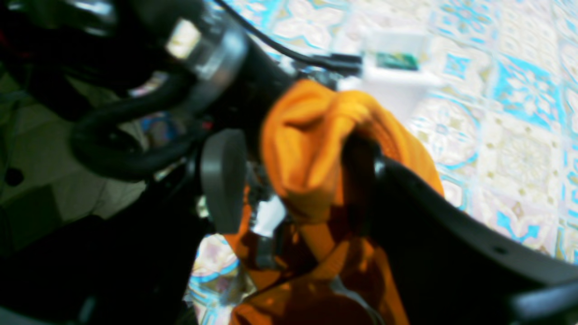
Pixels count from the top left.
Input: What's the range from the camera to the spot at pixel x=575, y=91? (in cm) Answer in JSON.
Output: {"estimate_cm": 27.7}
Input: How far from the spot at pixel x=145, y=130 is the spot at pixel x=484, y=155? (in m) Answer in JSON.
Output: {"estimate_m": 0.334}
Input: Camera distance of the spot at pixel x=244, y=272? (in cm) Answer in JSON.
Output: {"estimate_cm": 20.6}
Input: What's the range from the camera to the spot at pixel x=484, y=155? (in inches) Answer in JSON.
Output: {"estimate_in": 9.7}
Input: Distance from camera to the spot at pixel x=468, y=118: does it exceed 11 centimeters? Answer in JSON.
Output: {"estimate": true}
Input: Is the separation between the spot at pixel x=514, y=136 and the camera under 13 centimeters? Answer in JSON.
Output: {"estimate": false}
